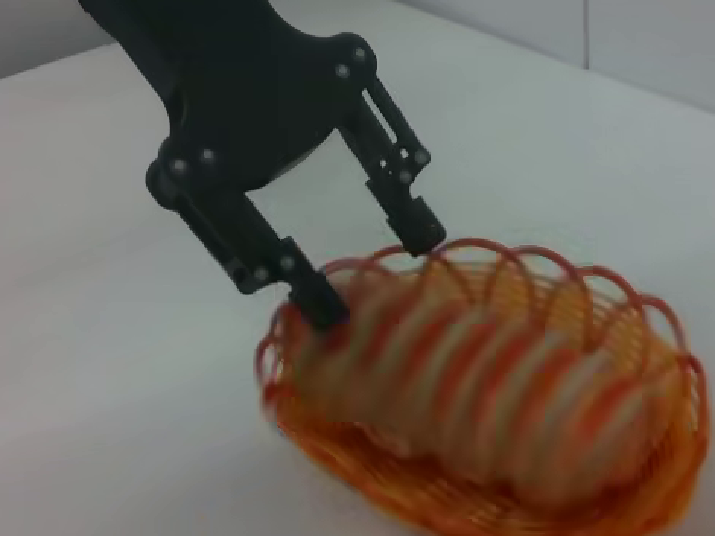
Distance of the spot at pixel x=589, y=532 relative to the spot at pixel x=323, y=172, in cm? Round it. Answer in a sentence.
The segment joining the spot at pixel x=323, y=172 and the spot at pixel x=589, y=532 has a length of 36 centimeters.
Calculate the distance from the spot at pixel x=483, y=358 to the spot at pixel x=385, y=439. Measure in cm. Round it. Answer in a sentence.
The direct distance between the spot at pixel x=483, y=358 and the spot at pixel x=385, y=439 works out to 5 centimeters.
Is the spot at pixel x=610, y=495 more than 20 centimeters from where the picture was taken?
Yes
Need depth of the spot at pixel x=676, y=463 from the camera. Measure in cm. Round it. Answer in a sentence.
Looking through the camera, the spot at pixel x=676, y=463 is about 30 centimeters away.
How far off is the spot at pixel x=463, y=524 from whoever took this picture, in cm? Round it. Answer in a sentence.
The spot at pixel x=463, y=524 lies at roughly 30 centimeters from the camera.
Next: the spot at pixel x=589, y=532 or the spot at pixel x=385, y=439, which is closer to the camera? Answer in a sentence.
Of the two, the spot at pixel x=589, y=532 and the spot at pixel x=385, y=439, the one nearest the camera is the spot at pixel x=589, y=532.
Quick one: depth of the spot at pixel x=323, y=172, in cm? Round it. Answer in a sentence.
The estimated depth of the spot at pixel x=323, y=172 from the camera is 60 centimeters.
